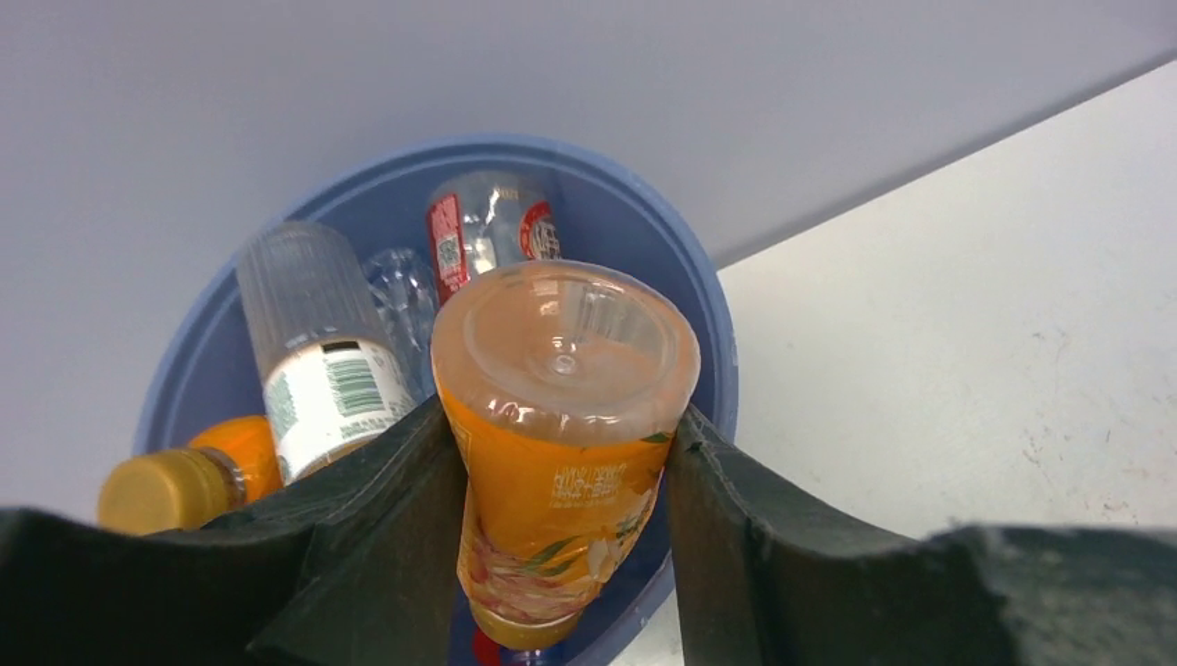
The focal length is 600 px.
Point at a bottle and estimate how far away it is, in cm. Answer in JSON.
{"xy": [565, 347], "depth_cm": 12.6}
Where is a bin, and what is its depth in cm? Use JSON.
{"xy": [623, 229], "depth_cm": 26.7}
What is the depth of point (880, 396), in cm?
45.7
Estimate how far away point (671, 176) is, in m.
0.42
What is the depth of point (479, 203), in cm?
27.0
